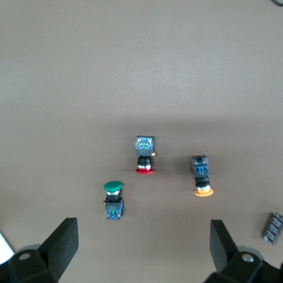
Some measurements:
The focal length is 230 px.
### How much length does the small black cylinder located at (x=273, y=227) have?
That's around 66 mm.

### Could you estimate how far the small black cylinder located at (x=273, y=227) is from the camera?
The camera is 487 mm from the small black cylinder located at (x=273, y=227).

